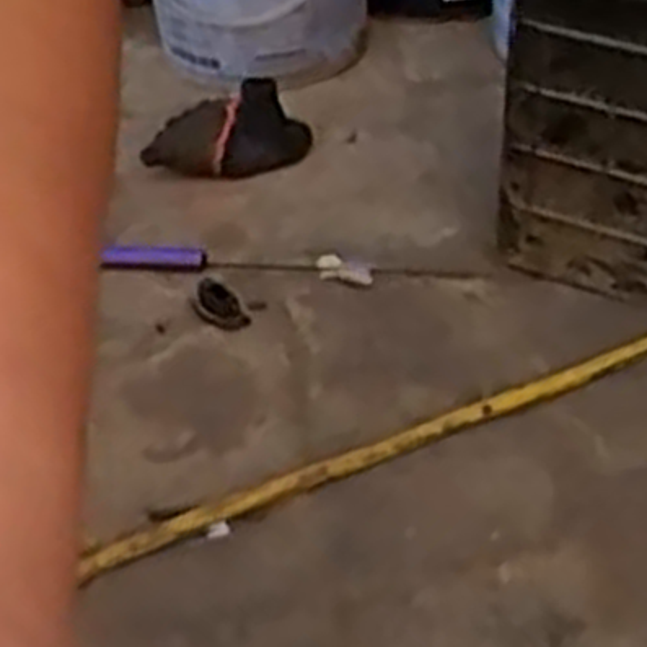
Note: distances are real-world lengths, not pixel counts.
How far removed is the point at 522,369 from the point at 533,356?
1.2cm

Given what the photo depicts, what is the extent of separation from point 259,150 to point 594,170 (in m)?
0.268

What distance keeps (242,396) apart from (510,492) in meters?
0.154

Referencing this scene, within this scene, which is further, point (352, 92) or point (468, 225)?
point (352, 92)

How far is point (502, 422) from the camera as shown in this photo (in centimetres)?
62.5

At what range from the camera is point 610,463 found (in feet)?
1.964

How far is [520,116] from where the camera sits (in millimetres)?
668

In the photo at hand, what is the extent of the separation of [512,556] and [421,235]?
0.855ft

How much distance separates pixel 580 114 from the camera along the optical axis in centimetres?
63.9

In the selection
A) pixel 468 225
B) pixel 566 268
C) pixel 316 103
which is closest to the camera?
pixel 566 268

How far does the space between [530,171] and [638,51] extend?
98 millimetres

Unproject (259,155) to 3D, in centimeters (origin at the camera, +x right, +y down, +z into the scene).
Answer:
(-4.2, -11.2, 84.8)

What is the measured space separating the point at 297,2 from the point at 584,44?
0.327 m

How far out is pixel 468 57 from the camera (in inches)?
37.65

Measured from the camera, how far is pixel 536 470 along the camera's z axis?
0.599 metres

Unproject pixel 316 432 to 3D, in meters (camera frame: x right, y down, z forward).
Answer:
(-0.003, 0.053, 0.635)

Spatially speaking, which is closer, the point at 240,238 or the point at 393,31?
the point at 240,238

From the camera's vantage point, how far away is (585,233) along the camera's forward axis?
0.681m

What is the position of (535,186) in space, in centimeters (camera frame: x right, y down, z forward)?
(11.3, -7.3, 67.5)

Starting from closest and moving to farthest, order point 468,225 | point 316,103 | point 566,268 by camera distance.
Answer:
1. point 566,268
2. point 468,225
3. point 316,103

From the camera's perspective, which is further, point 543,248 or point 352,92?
point 352,92

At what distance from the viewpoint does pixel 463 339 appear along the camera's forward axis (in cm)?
68.1

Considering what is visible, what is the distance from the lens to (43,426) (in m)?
0.217
